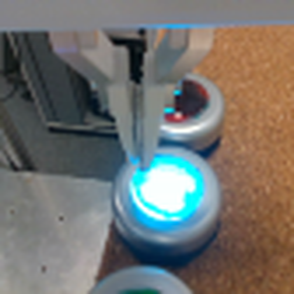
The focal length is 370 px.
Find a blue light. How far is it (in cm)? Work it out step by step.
Location: (173, 190)
Edge pixels: (131, 187), (201, 187)
Size in the image = 201 - 131 = 70 px
Real size ≈ 4.1 cm
Depth = focal length · real size / size in the image = 370 · 4.1 / 70 = 21.7 cm
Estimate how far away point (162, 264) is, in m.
0.228
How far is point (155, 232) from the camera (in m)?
0.205
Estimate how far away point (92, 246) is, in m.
0.696
